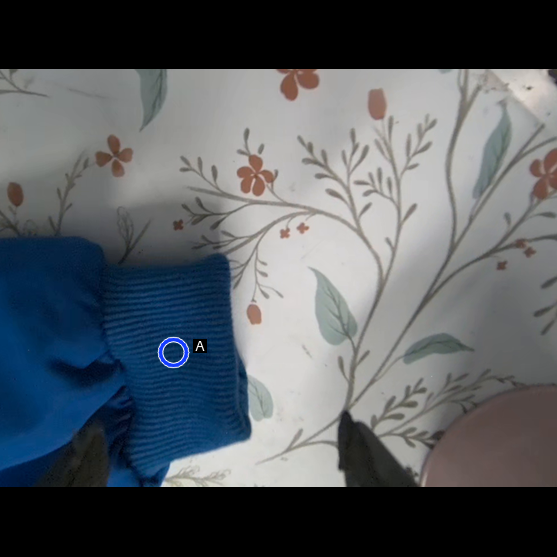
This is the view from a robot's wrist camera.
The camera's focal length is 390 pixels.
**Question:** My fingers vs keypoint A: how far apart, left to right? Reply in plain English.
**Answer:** 2.0 centimetres to the left.

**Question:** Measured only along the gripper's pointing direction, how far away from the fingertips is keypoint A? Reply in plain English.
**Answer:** Estimated 3.0 centimetres.

